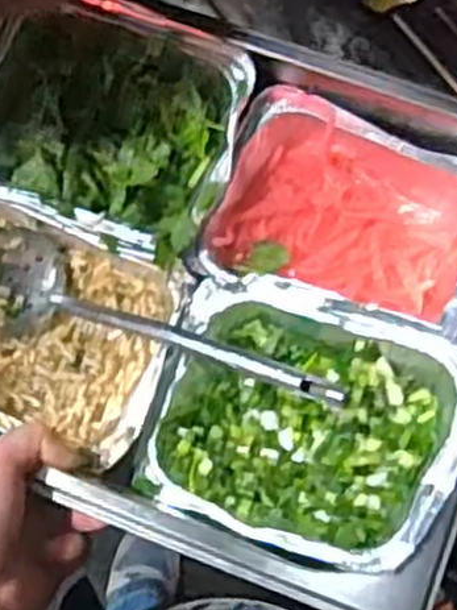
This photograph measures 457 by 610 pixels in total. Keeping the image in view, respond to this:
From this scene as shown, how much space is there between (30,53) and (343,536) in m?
0.303

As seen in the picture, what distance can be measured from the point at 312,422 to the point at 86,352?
12.6 cm

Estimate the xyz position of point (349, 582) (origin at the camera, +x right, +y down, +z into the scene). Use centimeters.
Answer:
(5.3, 12.2, 41.0)

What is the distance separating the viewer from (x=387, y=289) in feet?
1.642

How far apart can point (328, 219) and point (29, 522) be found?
22.8 cm

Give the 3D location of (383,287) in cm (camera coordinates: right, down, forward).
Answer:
(8.3, -0.9, 50.1)

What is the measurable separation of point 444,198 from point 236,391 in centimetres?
15.8

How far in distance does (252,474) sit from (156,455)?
0.049 metres

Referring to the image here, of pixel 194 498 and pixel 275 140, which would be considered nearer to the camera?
pixel 194 498

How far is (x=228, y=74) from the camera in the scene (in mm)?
498

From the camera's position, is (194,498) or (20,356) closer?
(194,498)

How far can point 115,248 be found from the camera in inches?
19.15

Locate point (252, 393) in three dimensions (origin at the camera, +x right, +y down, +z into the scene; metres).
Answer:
(0.012, 0.046, 0.490)

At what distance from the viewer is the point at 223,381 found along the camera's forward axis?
0.491 meters

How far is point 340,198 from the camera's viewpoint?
0.520 m

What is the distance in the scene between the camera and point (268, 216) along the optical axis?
520mm

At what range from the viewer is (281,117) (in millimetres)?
523

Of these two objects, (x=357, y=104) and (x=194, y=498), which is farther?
(x=357, y=104)

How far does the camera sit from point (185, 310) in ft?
1.557

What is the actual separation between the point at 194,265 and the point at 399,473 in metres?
0.147

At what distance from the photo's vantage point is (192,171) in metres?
0.513
